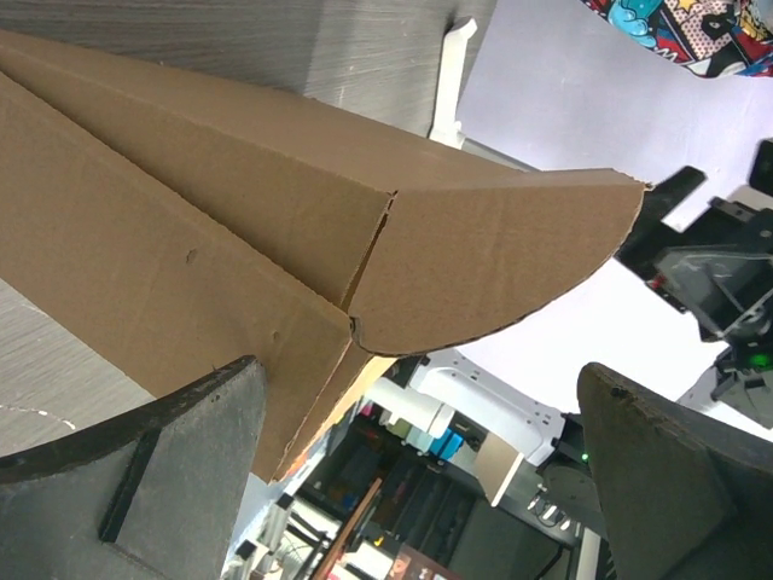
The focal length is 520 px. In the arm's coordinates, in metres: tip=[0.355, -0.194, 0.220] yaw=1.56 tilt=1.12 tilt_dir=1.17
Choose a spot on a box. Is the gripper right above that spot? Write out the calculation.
Box: at (157, 230)
Where the gripper would land: left of the picture
Offset right in the picture ≈ -0.004 m
Offset up in the picture ≈ 0.011 m
Picture right, in the arm's axes = (cos(yaw), sin(yaw)) = (cos(1.56), sin(1.56)) = (0.011, 1.000)
Picture up, in the arm's axes = (-sin(yaw), cos(yaw)) = (-1.000, 0.011)
Move = offset right × picture right + offset up × picture up = -0.004 × (0.011, 1.000) + 0.011 × (-1.000, 0.011) = (-0.011, -0.004) m
Target = tip + move = (0.355, -0.194) + (-0.011, -0.004) = (0.344, -0.198) m
Distance to move = √((-0.011)² + (-0.004)²) = 0.012 m
Lined up (within 0.02 m)? 0.012 < 0.02, so yes
